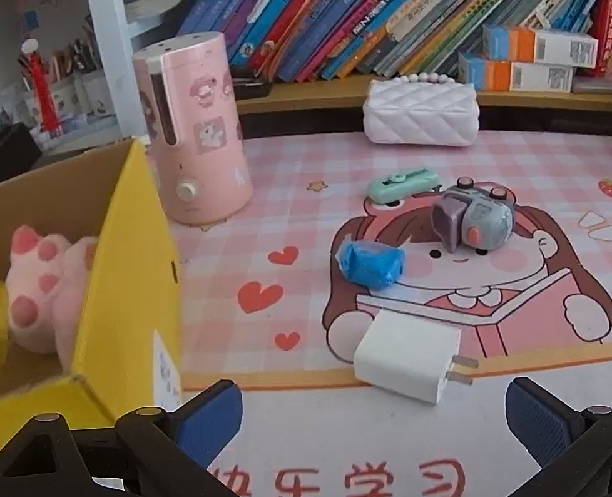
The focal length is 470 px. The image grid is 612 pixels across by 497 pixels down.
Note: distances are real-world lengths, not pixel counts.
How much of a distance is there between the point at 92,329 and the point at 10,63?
0.908m

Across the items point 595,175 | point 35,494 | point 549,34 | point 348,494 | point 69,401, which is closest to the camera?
point 35,494

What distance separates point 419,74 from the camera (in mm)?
570

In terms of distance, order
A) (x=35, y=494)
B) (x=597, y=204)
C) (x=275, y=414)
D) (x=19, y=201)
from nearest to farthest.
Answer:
(x=35, y=494)
(x=275, y=414)
(x=19, y=201)
(x=597, y=204)

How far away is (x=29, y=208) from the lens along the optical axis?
0.311 m

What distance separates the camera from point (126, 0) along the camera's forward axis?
20.42 inches

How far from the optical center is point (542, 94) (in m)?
0.517

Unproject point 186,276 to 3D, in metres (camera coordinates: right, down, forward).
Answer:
(-0.097, 0.022, 0.369)

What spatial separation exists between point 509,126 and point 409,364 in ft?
1.371

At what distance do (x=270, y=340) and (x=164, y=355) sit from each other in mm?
72

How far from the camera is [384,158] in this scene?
489mm

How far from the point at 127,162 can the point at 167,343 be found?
0.114 m

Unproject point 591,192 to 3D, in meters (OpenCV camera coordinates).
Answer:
(0.276, -0.059, 0.395)

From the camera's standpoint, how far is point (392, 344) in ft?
0.827

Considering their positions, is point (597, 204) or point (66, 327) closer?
point (66, 327)

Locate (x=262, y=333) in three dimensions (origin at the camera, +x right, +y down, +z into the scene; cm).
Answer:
(-3.0, 5.6, 30.8)

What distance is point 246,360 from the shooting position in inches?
11.41

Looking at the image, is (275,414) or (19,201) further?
(19,201)

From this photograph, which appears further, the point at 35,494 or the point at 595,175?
the point at 595,175

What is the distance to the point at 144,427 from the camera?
0.296ft

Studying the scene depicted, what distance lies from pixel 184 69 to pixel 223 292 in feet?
0.582

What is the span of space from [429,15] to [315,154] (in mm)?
251

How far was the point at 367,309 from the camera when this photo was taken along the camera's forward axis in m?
0.312
